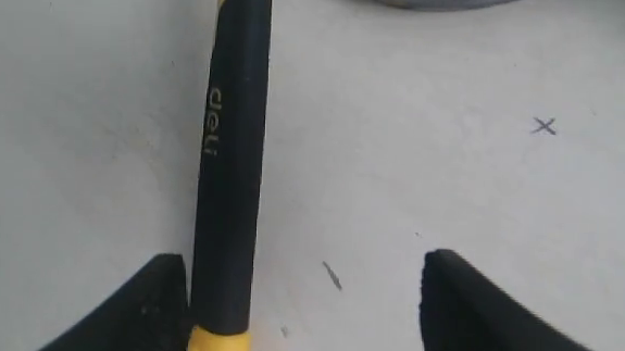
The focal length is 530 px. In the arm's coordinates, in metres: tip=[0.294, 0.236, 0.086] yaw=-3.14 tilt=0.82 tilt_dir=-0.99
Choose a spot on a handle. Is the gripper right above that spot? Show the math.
Handle: pixel (230, 142)
Going straight down, the gripper lands at: (438, 303)
Error right in the image: about -0.064 m
Error up in the image: about 0.059 m
Image right, in the arm's axes = (cos(yaw), sin(yaw)) = (cos(-3.14), sin(-3.14)) = (-1.000, -0.002)
Image up, in the arm's axes = (-sin(yaw), cos(yaw)) = (0.002, -1.000)
Move = error right * image right + error up * image up = -0.064 * (-1.000, -0.002) + 0.059 * (0.002, -1.000) = (0.064, -0.059) m
Target = tip + move = (0.294, 0.236) + (0.064, -0.059) = (0.358, 0.177) m
Length of the move = sqrt(0.064^2 + (-0.059)^2) = 0.087 m
Lined up (within 0.02 m)? 0.087 >= 0.02, so no
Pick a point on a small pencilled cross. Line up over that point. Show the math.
Small pencilled cross: pixel (542, 127)
Going straight down, the gripper lands at: (438, 303)
Error right in the image: about 0.044 m
Error up in the image: about 0.067 m
Image right, in the arm's axes = (cos(yaw), sin(yaw)) = (cos(-3.14), sin(-3.14)) = (-1.000, -0.002)
Image up, in the arm's axes = (-sin(yaw), cos(yaw)) = (0.002, -1.000)
Move = error right * image right + error up * image up = 0.044 * (-1.000, -0.002) + 0.067 * (0.002, -1.000) = (-0.044, -0.067) m
Target = tip + move = (0.294, 0.236) + (-0.044, -0.067) = (0.250, 0.169) m
Length of the move = sqrt((-0.044)^2 + (-0.067)^2) = 0.080 m
Lined up already (within 0.02 m)? 0.080 >= 0.02, so no
